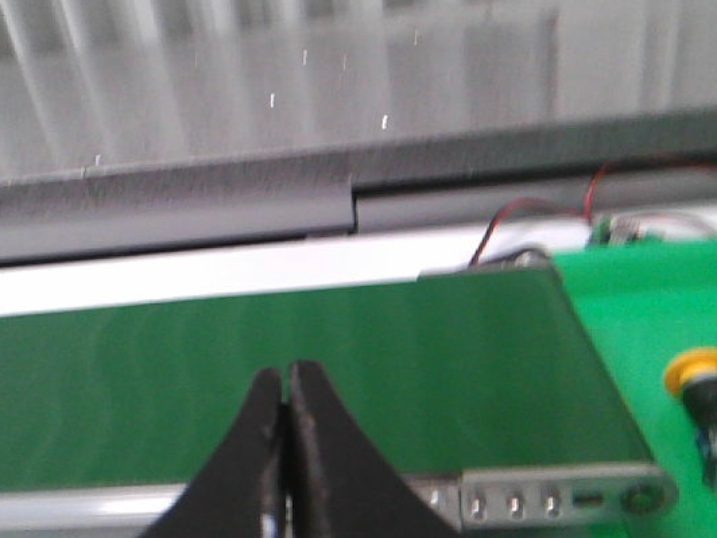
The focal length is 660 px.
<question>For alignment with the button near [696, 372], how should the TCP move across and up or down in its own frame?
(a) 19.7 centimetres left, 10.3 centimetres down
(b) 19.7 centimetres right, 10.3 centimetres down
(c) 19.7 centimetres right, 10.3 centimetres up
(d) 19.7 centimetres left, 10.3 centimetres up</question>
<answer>(b) 19.7 centimetres right, 10.3 centimetres down</answer>
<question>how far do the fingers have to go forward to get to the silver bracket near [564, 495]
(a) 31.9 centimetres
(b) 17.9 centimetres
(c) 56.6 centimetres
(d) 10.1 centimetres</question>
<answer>(d) 10.1 centimetres</answer>
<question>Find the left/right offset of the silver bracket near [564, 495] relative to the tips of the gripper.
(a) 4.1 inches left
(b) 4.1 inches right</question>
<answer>(b) 4.1 inches right</answer>
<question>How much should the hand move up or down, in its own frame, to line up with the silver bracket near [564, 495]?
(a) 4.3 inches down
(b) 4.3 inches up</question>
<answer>(a) 4.3 inches down</answer>
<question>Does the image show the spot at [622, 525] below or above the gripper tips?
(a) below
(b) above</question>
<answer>(a) below</answer>
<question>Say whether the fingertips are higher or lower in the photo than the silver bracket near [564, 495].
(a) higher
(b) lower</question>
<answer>(a) higher</answer>
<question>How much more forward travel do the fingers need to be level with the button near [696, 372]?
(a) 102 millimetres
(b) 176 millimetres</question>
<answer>(b) 176 millimetres</answer>
